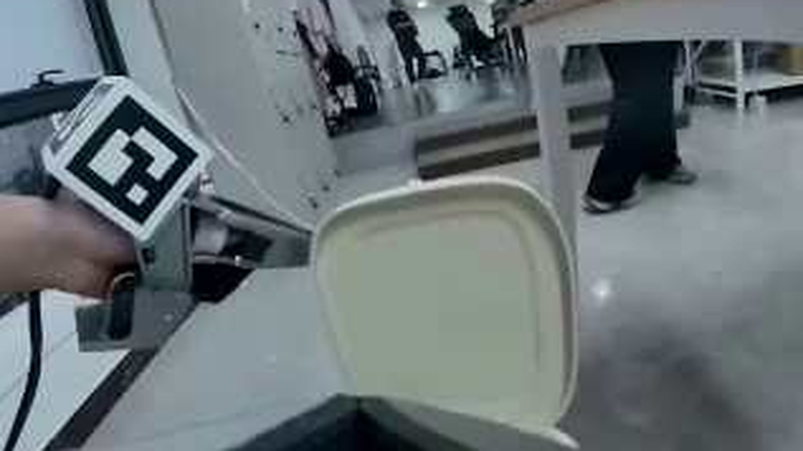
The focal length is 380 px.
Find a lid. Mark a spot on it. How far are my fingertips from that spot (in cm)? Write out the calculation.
Where the fingertips would meet: pixel (335, 389), depth ≈ 10.7 cm
Lid: pixel (447, 297), depth ≈ 27.9 cm
Forward = object depth − fingertip depth = 27.9 − 10.7 = 17.2 cm
Right of the fingertips ≈ 7.3 cm
Down from the fingertips ≈ 1.3 cm
Total distance = √(forward² + right² + down²) = √(17.2² + 7.3² + 1.3²) = 18.7 cm
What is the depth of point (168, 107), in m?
1.74
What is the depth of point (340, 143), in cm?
299.8
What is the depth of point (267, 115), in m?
1.70
